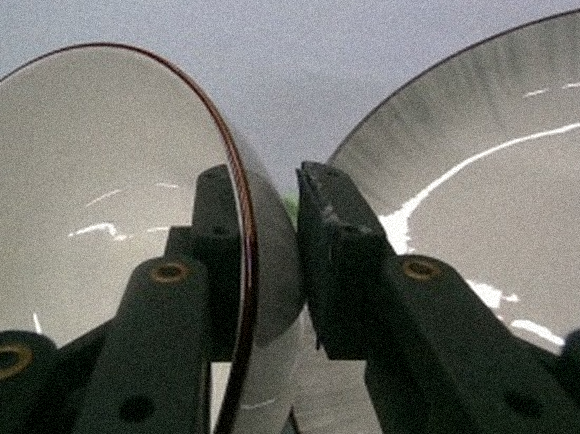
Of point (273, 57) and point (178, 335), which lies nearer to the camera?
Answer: Point (178, 335) is the nearer one.
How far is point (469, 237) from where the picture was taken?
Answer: Close to 0.165 m.
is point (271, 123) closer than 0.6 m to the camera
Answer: yes
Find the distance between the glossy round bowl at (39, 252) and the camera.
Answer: Its depth is about 0.181 m.
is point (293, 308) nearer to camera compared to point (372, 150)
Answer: yes
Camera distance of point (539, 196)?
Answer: Depth: 0.161 m.
